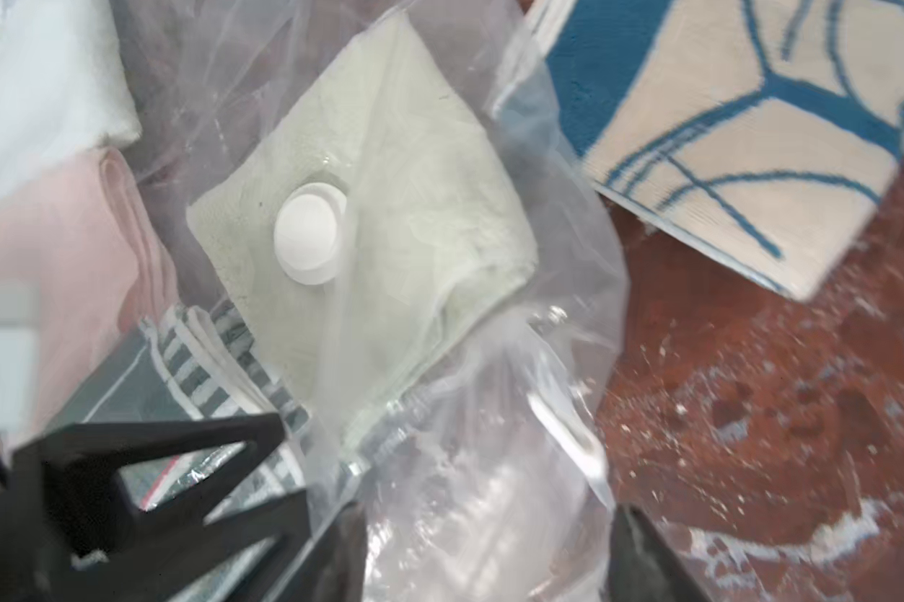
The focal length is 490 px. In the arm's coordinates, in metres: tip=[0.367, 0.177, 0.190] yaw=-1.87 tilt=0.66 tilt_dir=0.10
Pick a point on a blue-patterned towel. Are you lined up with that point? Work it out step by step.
Blue-patterned towel: at (778, 58)
Going straight down, the gripper lands at: (587, 389)
Gap right in the image ≈ 0.096 m
Gap up in the image ≈ 0.151 m
Image right, in the arm's axes = (cos(yaw), sin(yaw)) = (cos(-1.87), sin(-1.87)) = (-0.295, -0.956)
Image up, in the arm's axes = (-sin(yaw), cos(yaw)) = (0.956, -0.295)
Move = gap right × image right + gap up × image up = 0.096 × (-0.295, -0.956) + 0.151 × (0.956, -0.295) = (0.116, -0.136) m
Goal = tip + move = (0.367, 0.177) + (0.116, -0.136) = (0.483, 0.041) m
Length of the move = √(0.116² + (-0.136)²) = 0.179 m
Lined up (within 0.02 m)? 0.179 ≥ 0.02, so no
